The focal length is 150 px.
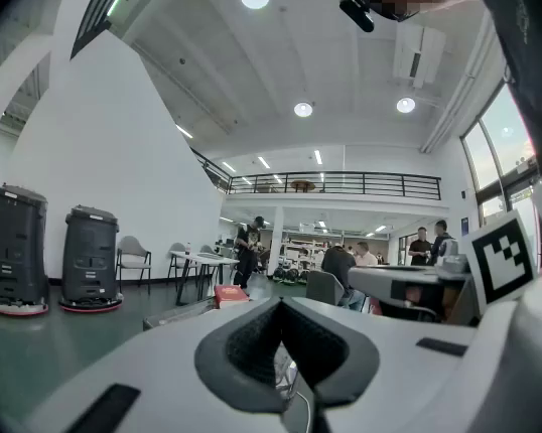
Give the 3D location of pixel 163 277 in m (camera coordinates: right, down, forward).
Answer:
(-1.911, 1.059, 2.262)

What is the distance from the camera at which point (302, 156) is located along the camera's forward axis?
6786 mm

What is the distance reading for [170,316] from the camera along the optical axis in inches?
20.23

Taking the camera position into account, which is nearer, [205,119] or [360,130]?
[360,130]

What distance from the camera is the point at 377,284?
14.7 centimetres

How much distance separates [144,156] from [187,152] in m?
0.894

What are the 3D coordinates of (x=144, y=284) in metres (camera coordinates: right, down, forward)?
(-2.066, 1.077, 1.928)

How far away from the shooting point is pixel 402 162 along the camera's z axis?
4436 mm

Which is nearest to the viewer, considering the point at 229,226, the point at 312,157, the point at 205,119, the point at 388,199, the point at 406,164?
the point at 388,199

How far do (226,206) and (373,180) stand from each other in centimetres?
533.7

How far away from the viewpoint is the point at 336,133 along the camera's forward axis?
15.567 feet

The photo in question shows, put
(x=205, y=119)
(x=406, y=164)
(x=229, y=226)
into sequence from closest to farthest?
(x=406, y=164) < (x=205, y=119) < (x=229, y=226)

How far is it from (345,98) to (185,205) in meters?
5.540

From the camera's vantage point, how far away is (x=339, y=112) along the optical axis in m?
4.522

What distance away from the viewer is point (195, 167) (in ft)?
9.577

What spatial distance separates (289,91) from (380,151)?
3.857 m

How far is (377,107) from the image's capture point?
380.6 centimetres

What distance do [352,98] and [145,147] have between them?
221.36 inches

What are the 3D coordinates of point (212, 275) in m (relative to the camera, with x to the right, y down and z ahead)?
(-1.414, 1.396, 3.348)

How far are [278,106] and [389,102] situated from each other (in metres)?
3.751

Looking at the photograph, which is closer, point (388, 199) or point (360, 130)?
point (388, 199)

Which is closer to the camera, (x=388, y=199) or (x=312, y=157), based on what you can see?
(x=388, y=199)

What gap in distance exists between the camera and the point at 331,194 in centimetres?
418.7
